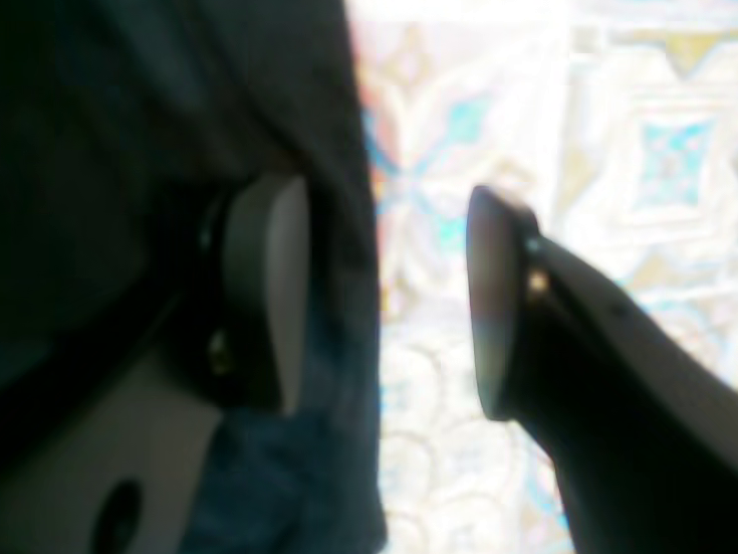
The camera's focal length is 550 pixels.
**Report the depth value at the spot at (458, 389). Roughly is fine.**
17 cm

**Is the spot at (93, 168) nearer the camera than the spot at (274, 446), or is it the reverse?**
The spot at (93, 168)

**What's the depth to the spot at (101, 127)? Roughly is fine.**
11 cm

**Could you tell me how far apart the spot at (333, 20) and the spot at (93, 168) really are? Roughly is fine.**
6 cm

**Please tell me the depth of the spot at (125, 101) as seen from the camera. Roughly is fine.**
11 cm

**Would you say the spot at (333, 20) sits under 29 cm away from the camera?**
Yes

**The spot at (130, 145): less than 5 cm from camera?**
No

